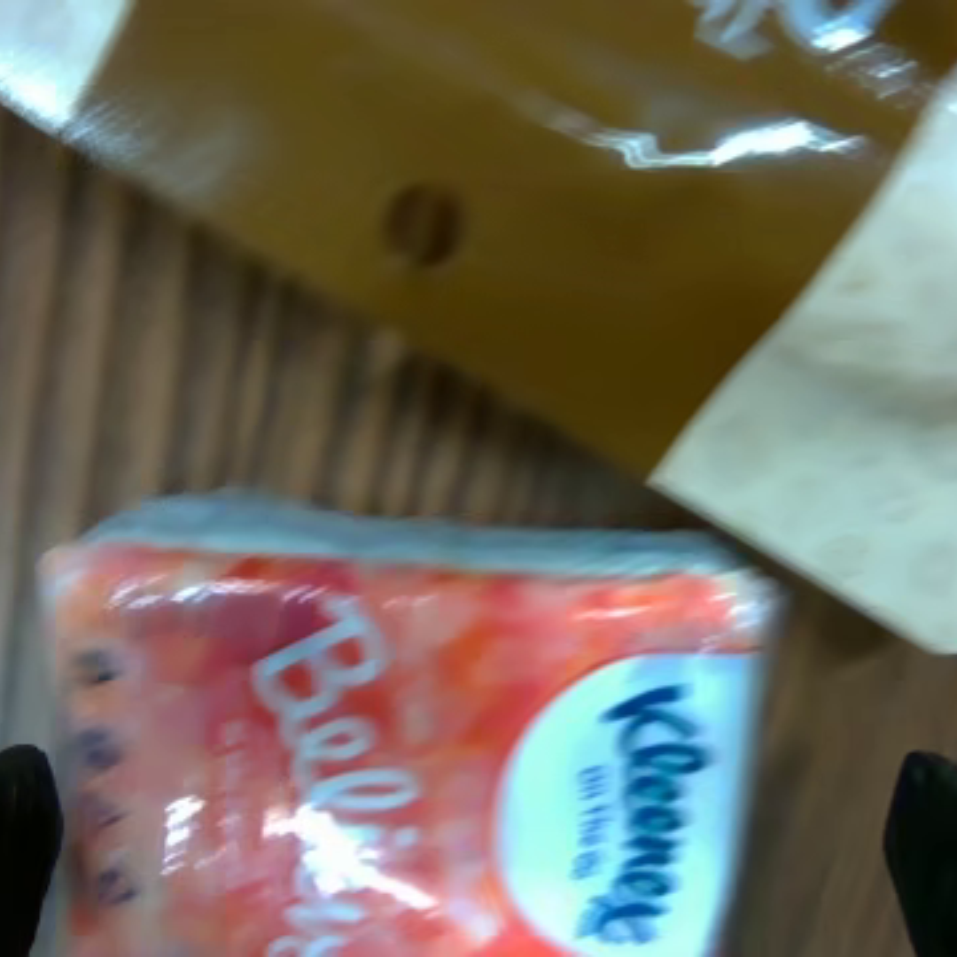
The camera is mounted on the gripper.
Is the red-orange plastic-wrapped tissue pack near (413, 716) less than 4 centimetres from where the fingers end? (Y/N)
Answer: Y
